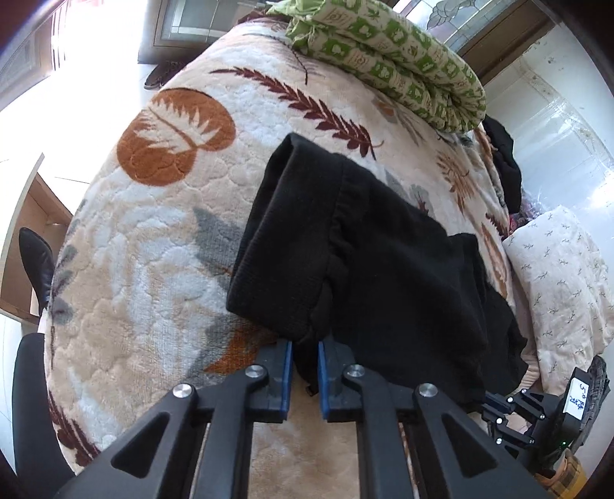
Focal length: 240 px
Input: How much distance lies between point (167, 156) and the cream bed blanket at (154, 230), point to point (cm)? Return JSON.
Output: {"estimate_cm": 6.5}
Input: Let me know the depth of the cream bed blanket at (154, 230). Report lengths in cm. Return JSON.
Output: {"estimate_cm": 12.6}
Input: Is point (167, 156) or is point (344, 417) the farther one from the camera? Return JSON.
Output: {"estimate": "point (167, 156)"}
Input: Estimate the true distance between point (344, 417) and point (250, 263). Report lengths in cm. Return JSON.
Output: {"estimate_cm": 7.8}
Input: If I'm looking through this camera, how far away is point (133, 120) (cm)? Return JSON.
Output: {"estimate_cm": 15.0}
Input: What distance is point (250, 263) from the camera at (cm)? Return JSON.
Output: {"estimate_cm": 11.0}
